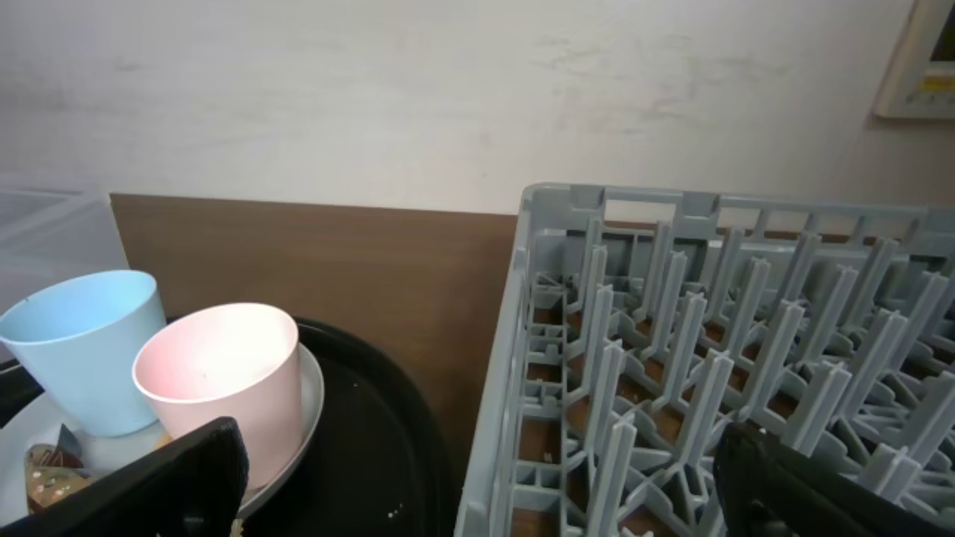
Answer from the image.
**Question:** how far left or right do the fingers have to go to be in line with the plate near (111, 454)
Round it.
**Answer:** Left by 22 cm

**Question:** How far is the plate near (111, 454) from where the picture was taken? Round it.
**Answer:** 29 cm

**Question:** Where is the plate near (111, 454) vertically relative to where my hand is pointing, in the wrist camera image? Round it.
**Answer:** Down by 15 cm

